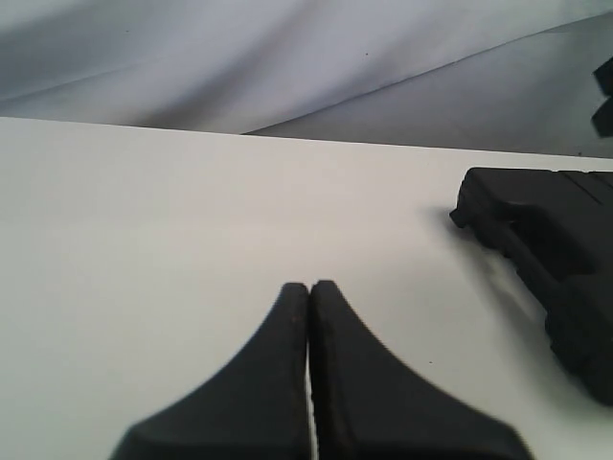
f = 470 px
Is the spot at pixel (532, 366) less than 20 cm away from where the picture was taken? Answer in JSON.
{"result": false}
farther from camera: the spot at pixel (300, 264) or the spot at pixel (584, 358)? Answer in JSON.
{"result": "spot at pixel (300, 264)"}
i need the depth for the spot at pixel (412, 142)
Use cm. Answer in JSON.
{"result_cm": 101.0}
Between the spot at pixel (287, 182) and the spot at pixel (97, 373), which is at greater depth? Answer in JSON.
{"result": "spot at pixel (287, 182)"}
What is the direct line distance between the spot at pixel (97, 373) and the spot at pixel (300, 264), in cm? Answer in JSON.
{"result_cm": 19.1}
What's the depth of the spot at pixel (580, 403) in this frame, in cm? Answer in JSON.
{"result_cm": 33.8}
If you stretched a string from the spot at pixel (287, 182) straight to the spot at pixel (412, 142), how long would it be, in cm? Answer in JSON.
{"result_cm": 51.4}
